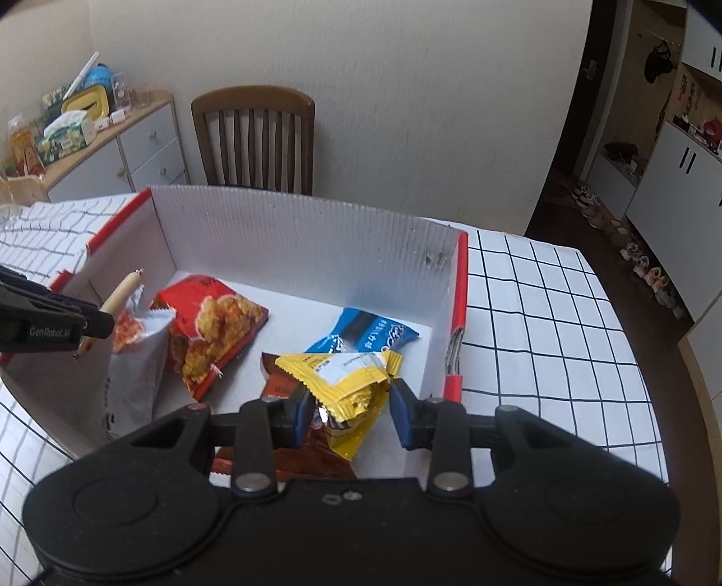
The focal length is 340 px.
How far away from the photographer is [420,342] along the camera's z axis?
11.09 inches

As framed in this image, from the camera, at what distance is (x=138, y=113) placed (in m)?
0.725

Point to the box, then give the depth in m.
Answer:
(293,243), 0.265 m

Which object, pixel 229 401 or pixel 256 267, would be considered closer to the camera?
pixel 229 401

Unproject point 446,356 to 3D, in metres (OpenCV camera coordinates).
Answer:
(0.047, 0.025, 0.164)

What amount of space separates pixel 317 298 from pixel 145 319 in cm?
15.4

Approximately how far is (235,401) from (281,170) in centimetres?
91.3

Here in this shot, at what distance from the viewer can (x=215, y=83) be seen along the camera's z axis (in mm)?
814

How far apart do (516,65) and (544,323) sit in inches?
34.01

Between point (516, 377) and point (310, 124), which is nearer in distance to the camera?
point (516, 377)

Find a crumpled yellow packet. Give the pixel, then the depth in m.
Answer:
(343, 374), 0.133 m

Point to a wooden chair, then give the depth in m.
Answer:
(257, 135), 0.948 m

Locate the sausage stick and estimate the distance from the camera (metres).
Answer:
(122, 293), 0.197 metres

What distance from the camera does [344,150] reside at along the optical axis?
0.997 metres

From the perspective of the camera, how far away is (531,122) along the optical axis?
82.8 cm

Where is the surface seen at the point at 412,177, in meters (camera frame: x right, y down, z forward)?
(0.196, -0.433, 1.049)

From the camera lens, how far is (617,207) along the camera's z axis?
5.889 feet

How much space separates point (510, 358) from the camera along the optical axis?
0.278 metres

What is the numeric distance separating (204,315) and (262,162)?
0.915 meters

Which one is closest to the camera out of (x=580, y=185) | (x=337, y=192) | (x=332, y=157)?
(x=332, y=157)

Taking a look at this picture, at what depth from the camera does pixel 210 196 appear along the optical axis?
0.249 m
